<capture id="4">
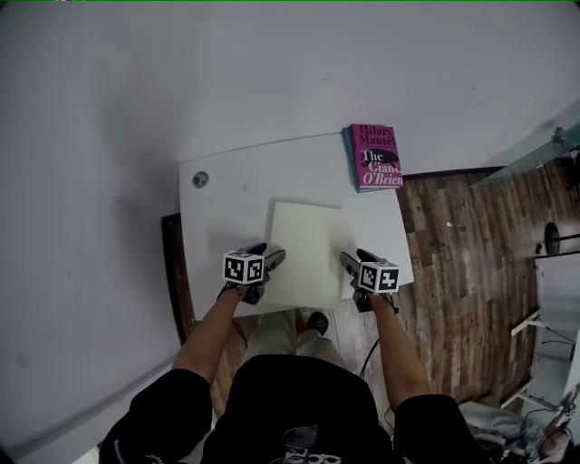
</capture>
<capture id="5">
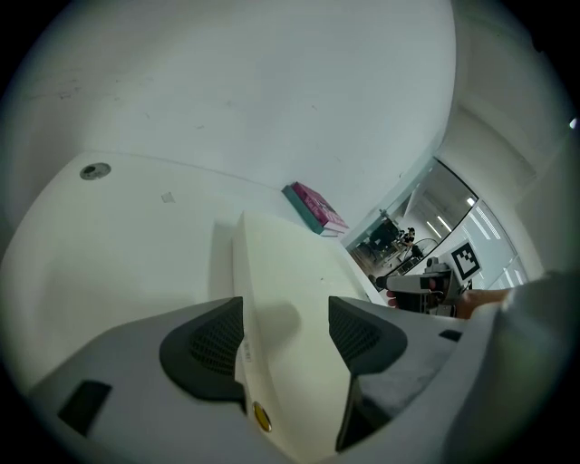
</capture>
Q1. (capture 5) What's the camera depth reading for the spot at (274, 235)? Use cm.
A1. 20

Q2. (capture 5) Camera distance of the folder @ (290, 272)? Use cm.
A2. 14

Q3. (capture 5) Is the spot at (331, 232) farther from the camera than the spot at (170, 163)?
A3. Yep

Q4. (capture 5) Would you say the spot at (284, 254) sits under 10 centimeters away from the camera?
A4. Nope

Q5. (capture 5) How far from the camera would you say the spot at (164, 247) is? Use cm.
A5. 14

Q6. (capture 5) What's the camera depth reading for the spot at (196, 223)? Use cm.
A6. 20

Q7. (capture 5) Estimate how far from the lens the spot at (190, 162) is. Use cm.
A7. 30

